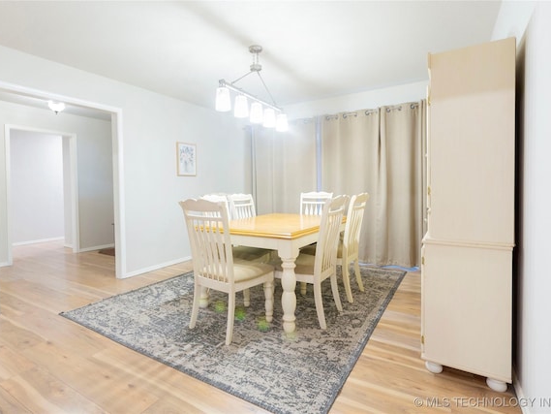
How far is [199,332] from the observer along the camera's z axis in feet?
6.92

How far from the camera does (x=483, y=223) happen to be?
1.43 metres

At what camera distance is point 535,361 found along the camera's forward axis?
116cm

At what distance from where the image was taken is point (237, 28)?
2.31 metres

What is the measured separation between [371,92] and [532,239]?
124 inches

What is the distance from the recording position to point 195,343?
1.96 m

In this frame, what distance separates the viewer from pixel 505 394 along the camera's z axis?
1.42m

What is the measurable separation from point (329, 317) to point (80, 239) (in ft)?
15.4

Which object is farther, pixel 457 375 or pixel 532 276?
pixel 457 375

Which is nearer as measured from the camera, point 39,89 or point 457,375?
point 457,375

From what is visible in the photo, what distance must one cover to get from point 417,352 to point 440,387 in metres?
0.32

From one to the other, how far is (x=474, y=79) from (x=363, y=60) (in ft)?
5.64

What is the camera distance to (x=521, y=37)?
1.47m

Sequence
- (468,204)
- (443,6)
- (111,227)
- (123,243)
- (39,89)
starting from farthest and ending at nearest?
(111,227), (123,243), (39,89), (443,6), (468,204)

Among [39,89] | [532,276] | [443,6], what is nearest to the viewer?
[532,276]

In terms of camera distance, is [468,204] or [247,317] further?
[247,317]

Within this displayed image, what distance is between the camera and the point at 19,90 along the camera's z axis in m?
2.69

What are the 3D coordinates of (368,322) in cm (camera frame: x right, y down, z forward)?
(71, 88, 221)

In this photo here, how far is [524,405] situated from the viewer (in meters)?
1.29

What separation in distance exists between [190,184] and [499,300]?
154 inches

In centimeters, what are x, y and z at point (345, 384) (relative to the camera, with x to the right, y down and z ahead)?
(37, 94, 153)

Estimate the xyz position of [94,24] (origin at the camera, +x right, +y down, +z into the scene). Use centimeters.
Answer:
(-140, -141, 227)

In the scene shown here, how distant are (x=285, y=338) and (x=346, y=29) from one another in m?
2.41
